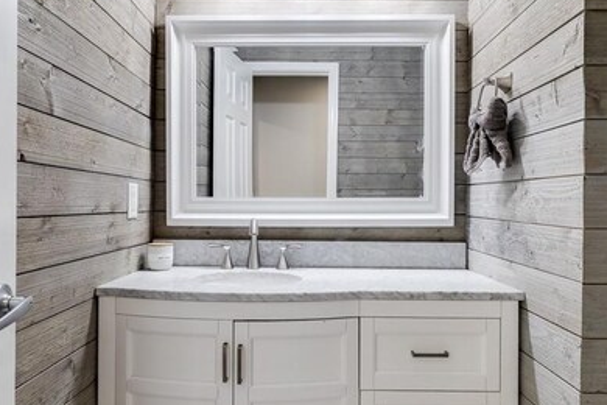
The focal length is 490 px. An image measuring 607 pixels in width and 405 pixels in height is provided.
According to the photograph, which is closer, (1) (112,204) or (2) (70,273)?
(2) (70,273)

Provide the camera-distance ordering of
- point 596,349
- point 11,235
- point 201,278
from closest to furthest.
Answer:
point 11,235, point 596,349, point 201,278

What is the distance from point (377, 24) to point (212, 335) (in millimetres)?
1351

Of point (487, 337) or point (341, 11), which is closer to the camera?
point (487, 337)

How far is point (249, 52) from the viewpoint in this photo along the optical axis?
6.63ft

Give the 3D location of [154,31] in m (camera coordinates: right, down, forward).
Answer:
(-0.60, -0.69, 1.99)

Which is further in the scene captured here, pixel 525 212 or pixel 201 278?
pixel 201 278

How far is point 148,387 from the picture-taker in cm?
144

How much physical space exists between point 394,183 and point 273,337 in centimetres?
88

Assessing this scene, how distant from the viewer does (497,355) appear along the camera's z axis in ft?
4.75

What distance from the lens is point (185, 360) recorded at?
1425 mm

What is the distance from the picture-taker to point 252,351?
141cm

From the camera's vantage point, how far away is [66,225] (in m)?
1.24

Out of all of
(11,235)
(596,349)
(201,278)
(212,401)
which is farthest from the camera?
(201,278)

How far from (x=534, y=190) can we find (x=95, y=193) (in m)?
1.25

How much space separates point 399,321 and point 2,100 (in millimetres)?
1152

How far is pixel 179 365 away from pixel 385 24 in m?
1.48

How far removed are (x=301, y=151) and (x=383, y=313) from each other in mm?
803

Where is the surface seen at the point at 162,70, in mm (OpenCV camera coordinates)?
(-573, -532, 1995)

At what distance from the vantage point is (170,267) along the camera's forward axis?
1.85m

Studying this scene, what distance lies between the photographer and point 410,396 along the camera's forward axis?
145 centimetres

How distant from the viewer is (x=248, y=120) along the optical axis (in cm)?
202

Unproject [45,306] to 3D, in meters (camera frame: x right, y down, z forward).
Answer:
(-0.61, 0.25, 1.16)
